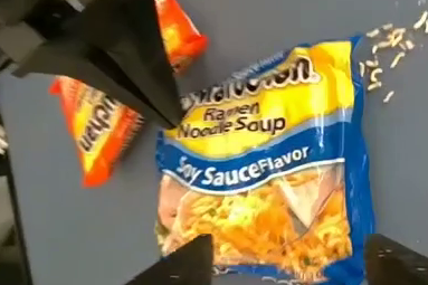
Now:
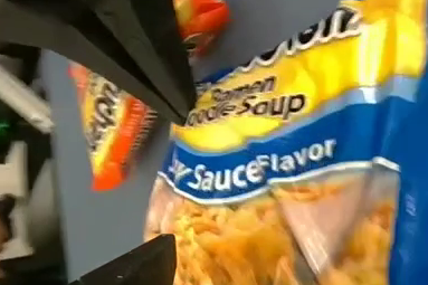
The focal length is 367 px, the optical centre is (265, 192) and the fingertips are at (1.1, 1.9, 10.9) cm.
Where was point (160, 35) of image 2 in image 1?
[154, 64]
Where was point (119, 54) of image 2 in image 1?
[124, 81]
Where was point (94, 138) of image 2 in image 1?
[89, 139]
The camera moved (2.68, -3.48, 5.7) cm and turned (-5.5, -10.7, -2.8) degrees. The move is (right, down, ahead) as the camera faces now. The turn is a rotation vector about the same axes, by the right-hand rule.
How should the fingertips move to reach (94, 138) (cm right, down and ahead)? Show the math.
Match in image 1: (89, 139)
Lens distortion: small
Without the rotation = (89, 139) rotated by (5.5, 10.7, 2.8) degrees = (168, 101)
Shift in x = 168 − 94 = 74 px
Pixels from centre = 168 − 265 = -97 px
Depth = (focal length × move right − pixels from centre × move ahead) ÷ shift = (367 × 2.68 − (-97) × 5.7) ÷ 74 = (983.56 − (-552.9)) ÷ 74 = 1536.46 ÷ 74 = 20.8 cm
Right of the camera = (x − centre x) × depth ÷ focal length = (94 − 265) × 20.8 ÷ 367 = -9.7 cm
Down from the camera = (y − centre y) × depth ÷ focal length = (138 − 192) × 20.8 ÷ 367 = -3.1 cm
From the fingertips = (right, down, depth) − fingertips = (-9.7, -3.1, 20.8) − (1.1, 1.9, 10.9) = (-10.8, -5.0, 9.9) cm
If I closed now, would that point be between the fingertips? no
